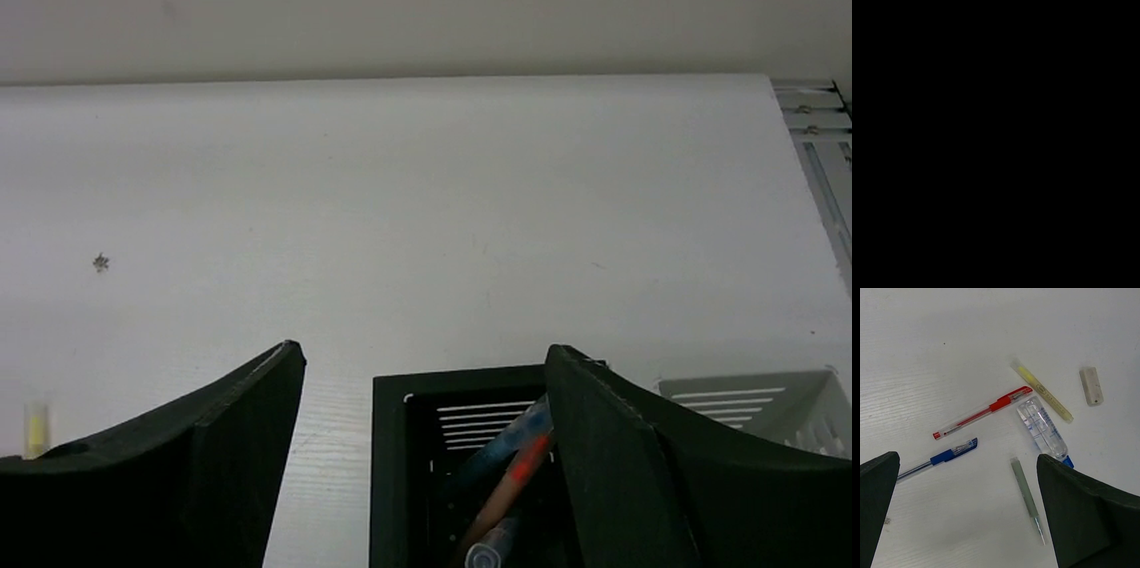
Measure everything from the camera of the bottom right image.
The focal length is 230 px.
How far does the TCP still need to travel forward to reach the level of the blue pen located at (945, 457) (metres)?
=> 0.075 m
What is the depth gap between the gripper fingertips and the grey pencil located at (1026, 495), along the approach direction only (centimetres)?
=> 4.4 cm
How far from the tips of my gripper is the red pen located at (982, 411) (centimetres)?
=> 16.0 cm
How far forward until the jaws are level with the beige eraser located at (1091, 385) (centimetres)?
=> 18.0 cm
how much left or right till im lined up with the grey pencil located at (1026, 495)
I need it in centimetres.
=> right: 7.4 cm
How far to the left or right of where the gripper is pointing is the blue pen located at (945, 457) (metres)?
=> left: 0.032 m
